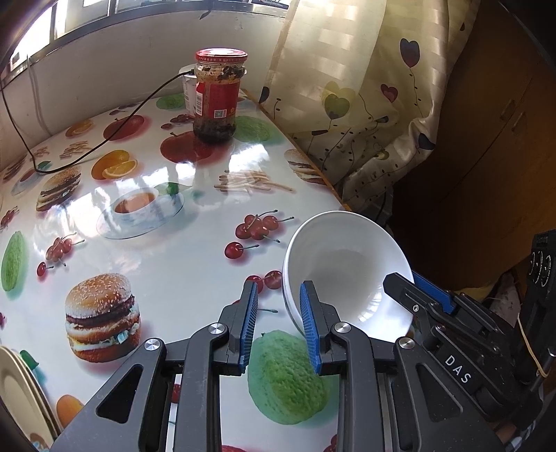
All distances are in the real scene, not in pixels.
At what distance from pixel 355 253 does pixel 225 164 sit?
19.7 cm

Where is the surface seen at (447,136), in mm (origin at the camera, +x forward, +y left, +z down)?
(534, -626, -354)

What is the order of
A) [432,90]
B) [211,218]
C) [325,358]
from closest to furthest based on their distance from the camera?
[325,358]
[211,218]
[432,90]

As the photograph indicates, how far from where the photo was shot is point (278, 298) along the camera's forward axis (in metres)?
0.190

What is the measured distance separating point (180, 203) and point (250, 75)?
1.303 ft

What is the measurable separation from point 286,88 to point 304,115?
0.069m

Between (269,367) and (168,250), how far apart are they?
0.143 metres

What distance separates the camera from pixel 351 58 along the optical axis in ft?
0.855

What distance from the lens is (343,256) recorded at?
0.163m

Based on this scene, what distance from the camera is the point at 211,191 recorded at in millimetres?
237

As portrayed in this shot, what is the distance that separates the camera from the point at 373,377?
0.049 meters

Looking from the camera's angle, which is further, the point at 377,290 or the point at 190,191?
the point at 190,191

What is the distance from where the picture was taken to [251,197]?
245mm

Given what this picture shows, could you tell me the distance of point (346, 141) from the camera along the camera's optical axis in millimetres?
403

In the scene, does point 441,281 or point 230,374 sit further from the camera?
point 441,281

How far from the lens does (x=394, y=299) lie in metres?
0.136

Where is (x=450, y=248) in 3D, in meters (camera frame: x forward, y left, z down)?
(0.637, -0.694, 0.060)

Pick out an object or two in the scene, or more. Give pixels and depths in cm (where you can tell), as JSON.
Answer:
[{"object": "red-lidded jar", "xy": [217, 94], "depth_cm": 22.0}, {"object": "black cable", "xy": [87, 153]}]
